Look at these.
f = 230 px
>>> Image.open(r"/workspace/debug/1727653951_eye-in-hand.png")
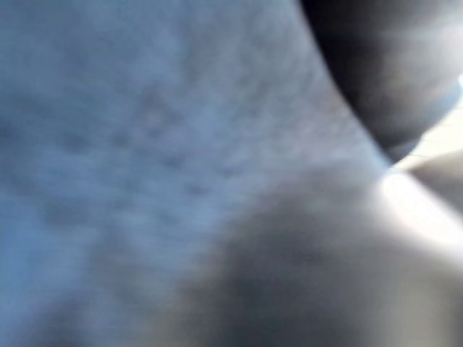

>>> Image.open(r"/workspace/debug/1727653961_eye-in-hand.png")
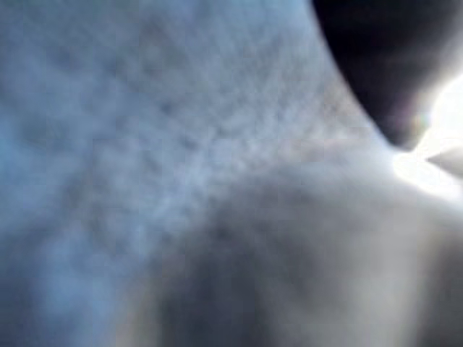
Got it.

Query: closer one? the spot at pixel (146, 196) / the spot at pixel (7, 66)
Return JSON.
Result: {"value": "spot at pixel (7, 66)"}
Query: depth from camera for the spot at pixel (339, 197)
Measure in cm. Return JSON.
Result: {"value_cm": 5.7}
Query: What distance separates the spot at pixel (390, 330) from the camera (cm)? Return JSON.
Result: {"value_cm": 4.6}
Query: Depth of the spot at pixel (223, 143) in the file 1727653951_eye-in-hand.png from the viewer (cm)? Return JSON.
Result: {"value_cm": 6.9}
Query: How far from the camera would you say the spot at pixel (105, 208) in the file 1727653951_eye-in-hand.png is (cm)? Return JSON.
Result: {"value_cm": 6.0}
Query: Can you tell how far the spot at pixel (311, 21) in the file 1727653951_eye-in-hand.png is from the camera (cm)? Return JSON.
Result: {"value_cm": 6.5}
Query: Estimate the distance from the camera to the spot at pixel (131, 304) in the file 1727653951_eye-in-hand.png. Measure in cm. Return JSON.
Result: {"value_cm": 5.8}
